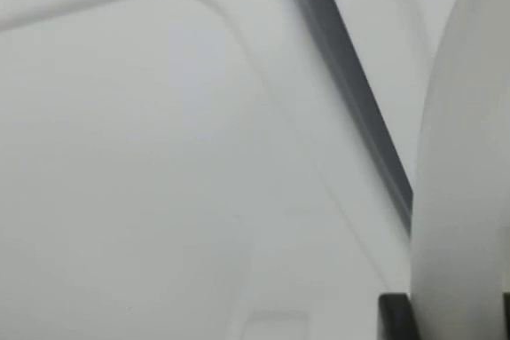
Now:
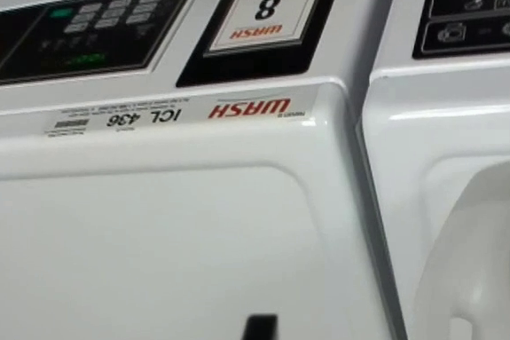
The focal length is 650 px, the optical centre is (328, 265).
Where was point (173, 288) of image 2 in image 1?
[108, 191]
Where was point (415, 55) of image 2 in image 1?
out of view
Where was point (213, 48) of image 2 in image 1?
out of view
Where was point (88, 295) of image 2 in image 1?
[15, 212]
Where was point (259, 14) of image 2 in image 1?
out of view
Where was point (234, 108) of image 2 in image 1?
out of view
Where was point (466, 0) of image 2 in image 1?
out of view
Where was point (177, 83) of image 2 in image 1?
out of view
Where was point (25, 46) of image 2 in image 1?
out of view
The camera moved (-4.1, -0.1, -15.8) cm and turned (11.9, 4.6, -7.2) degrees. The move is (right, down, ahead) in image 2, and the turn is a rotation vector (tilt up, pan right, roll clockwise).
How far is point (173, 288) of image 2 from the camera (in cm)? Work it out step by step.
Same point in image 1: (108, 191)
Lens distortion: small
With the camera's turn undone = (108, 191) rotated by (-11.9, -4.6, 7.2) degrees = (53, 295)
Disparity in x = 53 − 173 = -120 px
Pixels from centre = 53 − 328 = -275 px
Depth = (focal length × move right − pixels from centre × move ahead) / disparity = (650 × (-4.1) − (-275) × (-15.8)) / (-120) = (-2665 − 4345) / (-120) = -7010 / (-120) = 58.4 cm
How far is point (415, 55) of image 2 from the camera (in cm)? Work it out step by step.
Same point in image 1: out of view, so can't triangulate
Depth ≈ 42.4 cm
